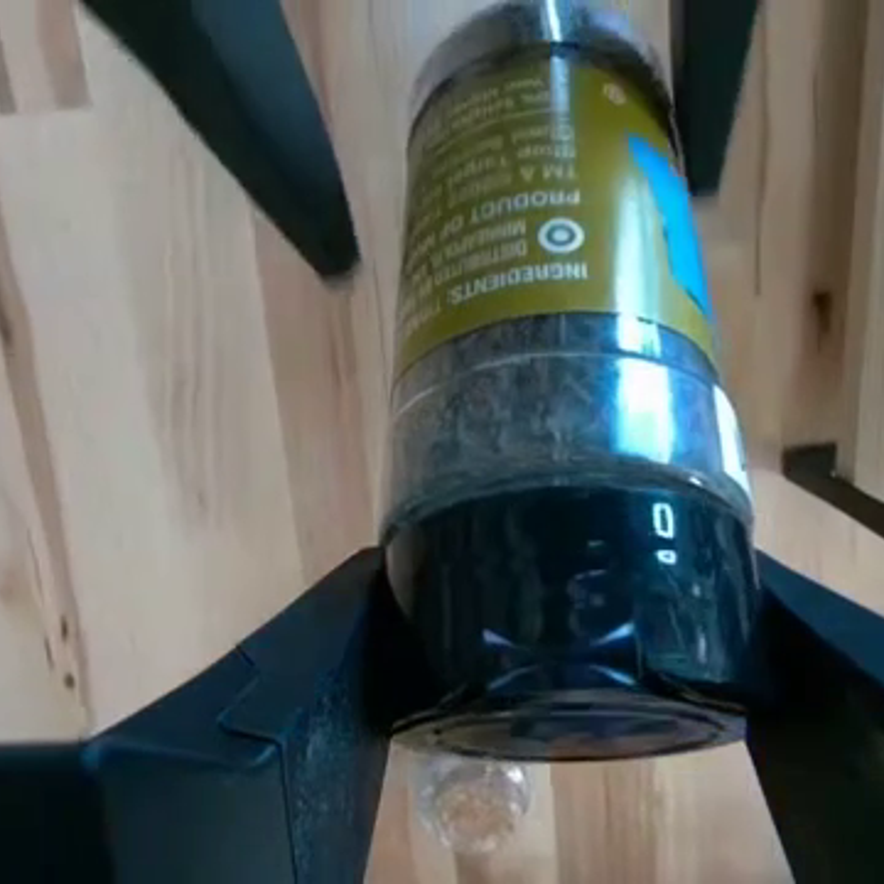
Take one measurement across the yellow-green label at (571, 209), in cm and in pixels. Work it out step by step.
Physical span ≈ 3.9 cm
Edge pixels: (407, 216), (690, 205)
Apparent span = √((690 − 407)² + (216 − 205)²) = 283 px
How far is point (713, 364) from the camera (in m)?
0.098
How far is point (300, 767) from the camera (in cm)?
6.4
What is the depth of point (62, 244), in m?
0.258
